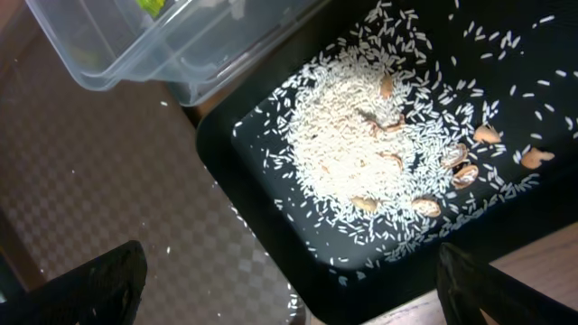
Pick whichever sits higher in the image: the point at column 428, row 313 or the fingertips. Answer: the fingertips
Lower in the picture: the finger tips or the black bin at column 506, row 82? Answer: the finger tips
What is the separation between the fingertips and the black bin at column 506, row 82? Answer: approximately 194 mm
